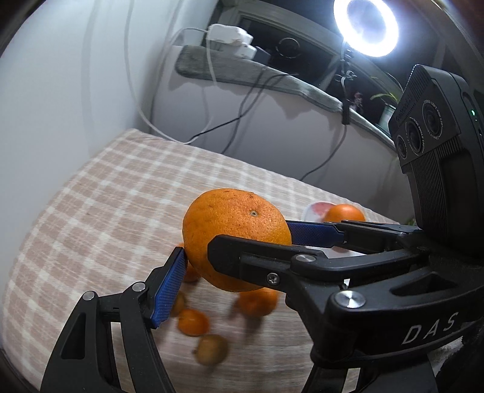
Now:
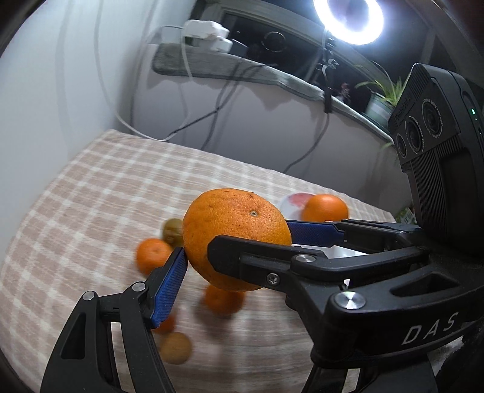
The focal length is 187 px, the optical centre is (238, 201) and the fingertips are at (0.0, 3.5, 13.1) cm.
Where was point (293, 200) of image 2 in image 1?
[316, 209]
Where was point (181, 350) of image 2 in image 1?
[216, 351]
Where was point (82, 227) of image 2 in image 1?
[108, 228]
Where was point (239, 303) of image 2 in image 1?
[271, 305]
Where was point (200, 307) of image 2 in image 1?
[233, 310]
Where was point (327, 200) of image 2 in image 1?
[346, 210]
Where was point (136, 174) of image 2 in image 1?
[162, 176]
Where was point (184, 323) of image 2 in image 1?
[219, 325]
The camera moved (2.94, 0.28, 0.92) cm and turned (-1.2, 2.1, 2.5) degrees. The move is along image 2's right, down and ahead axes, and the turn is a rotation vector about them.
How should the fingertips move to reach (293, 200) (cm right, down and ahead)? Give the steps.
Same point in image 1: (316, 209)
Lens distortion: too large to triangulate
Depth by eye ~ 27.5 cm
Right of the camera ~ 8.4 cm
Down from the camera ~ -0.1 cm
From the fingertips = (right, down, depth) - fingertips = (8.4, -0.1, 27.5) - (0.0, 3.5, 13.1) = (8.4, -3.6, 14.4) cm
Between the fingers? no
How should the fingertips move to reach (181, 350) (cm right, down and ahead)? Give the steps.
Same point in image 1: (216, 351)
Lens distortion: too large to triangulate
Depth by eye ~ 10.2 cm
Right of the camera ~ -4.3 cm
Down from the camera ~ 11.2 cm
From the fingertips = (right, down, depth) - fingertips = (-4.3, 11.2, 10.2) - (0.0, 3.5, 13.1) = (-4.3, 7.7, -2.9) cm
Between the fingers? no
